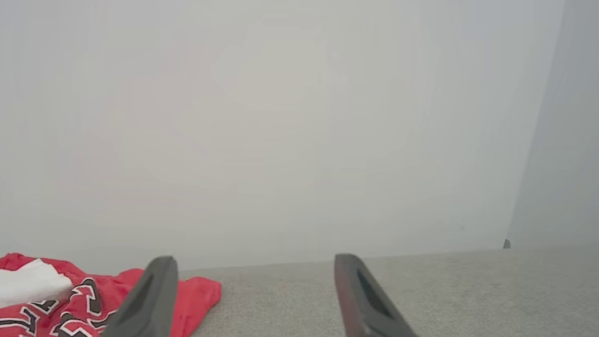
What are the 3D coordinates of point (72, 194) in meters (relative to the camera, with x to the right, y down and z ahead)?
(-0.342, 0.037, 0.570)

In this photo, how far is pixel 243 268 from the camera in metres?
0.480

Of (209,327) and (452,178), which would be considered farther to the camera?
(452,178)

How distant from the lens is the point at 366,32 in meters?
0.636

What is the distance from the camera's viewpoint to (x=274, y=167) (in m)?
0.646

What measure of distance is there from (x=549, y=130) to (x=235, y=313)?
67.5 cm

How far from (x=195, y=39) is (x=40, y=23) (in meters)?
0.201

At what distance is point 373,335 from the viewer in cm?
7.5

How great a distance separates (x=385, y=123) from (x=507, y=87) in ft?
0.726

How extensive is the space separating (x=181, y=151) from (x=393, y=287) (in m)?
0.366

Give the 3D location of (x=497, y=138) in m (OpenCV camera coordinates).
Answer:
(0.347, -0.049, 0.738)

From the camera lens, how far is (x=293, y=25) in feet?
1.987

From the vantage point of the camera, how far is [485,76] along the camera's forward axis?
702mm

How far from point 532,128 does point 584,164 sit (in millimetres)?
102

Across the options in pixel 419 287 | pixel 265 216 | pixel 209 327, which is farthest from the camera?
pixel 265 216

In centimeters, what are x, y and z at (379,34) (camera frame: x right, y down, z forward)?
(11.9, -19.8, 64.3)

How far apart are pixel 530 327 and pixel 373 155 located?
1.243 feet

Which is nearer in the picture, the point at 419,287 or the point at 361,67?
the point at 419,287

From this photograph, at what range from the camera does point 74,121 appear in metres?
0.551

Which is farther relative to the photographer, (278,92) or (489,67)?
(489,67)

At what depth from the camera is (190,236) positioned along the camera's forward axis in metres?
0.633

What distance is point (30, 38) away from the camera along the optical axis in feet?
1.694

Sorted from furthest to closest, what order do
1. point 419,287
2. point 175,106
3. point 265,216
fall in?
point 265,216 → point 175,106 → point 419,287
